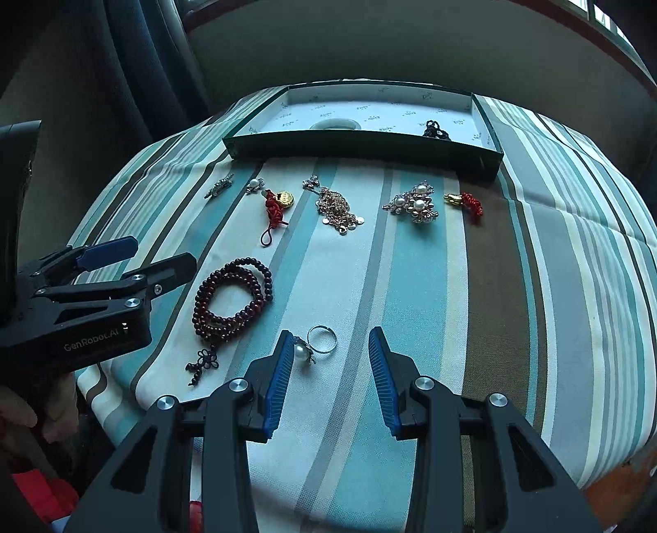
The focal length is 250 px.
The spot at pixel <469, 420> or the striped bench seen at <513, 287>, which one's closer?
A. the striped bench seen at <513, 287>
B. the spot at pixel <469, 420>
B
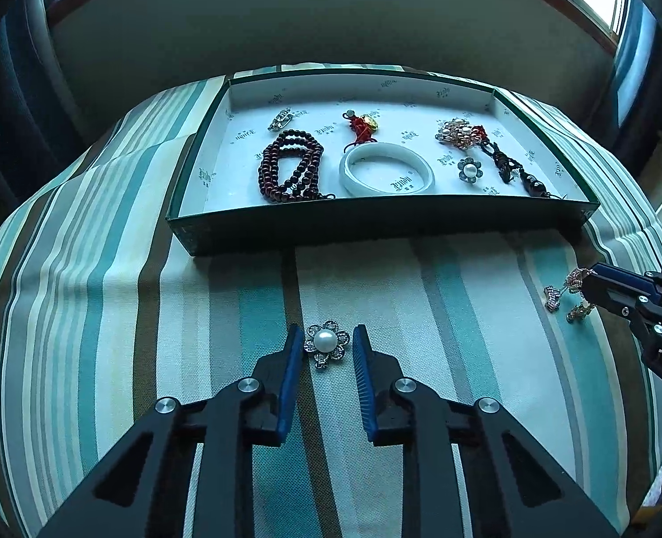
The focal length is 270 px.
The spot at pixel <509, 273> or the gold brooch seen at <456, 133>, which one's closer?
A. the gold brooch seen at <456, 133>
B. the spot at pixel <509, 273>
B
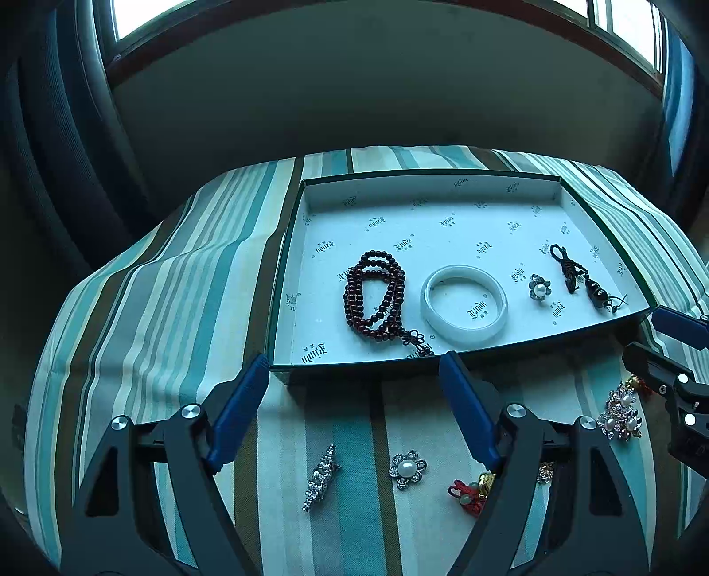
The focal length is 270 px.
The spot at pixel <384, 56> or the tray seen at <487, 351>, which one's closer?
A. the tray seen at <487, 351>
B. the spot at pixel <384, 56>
A
